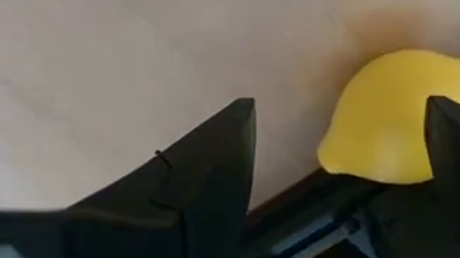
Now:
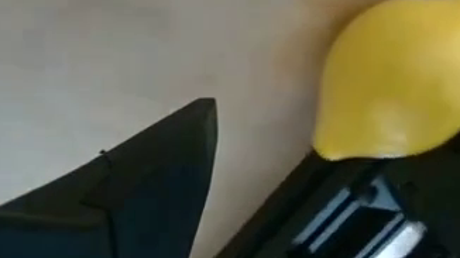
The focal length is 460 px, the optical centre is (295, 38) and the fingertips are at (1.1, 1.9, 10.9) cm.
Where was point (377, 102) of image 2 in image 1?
[381, 131]
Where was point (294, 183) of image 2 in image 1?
[292, 194]
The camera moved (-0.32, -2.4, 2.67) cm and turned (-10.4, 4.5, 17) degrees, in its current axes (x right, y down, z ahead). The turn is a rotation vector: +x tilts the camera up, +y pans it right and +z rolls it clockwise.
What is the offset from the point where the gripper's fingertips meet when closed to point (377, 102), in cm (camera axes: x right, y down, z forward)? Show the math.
Match in image 1: (381, 131)
Lens distortion: small
Corrected for the turn = (381, 131) rotated by (10.4, -4.5, -17) degrees = (354, 24)
Disparity in y = 24 − 102 = -78 px
Pixels from centre = 24 − 38 = -14 px
Depth = (focal length × move down − pixels from centre × move ahead) ÷ disparity = (460 × (-2.4) − (-14) × 2.67) ÷ (-78) = (-1104 − (-37.38)) ÷ (-78) = -1066.62 ÷ (-78) = 13.7 cm
Right of the camera = (x − centre x) × depth ÷ focal length = (377 − 295) × 13.7 ÷ 460 = 2.4 cm
Down from the camera = (y − centre y) × depth ÷ focal length = (102 − 38) × 13.7 ÷ 460 = 1.9 cm
Offset = (right, down, depth) − fingertips = (2.4, 1.9, 13.7) − (1.1, 1.9, 10.9) = (1.3, 0.0, 2.8) cm
Between the fingers? no
